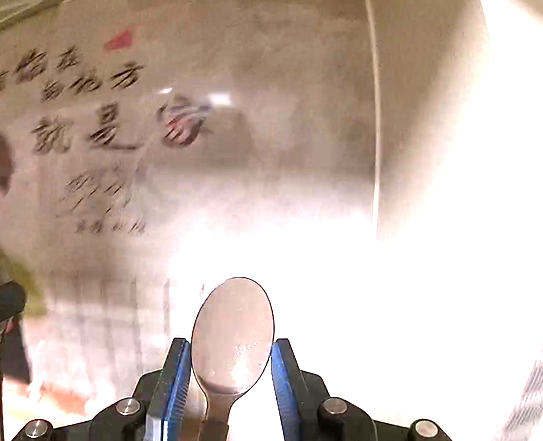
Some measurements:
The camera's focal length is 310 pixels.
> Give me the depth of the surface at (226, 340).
About 12 cm.
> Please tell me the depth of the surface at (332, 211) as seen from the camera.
About 33 cm.
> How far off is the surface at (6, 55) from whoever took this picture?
About 28 cm.
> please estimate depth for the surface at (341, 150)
About 32 cm.
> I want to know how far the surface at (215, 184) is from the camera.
About 32 cm.
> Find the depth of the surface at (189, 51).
About 30 cm.
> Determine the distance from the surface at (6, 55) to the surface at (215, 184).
About 38 cm.
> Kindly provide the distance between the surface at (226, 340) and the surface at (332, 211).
About 23 cm.
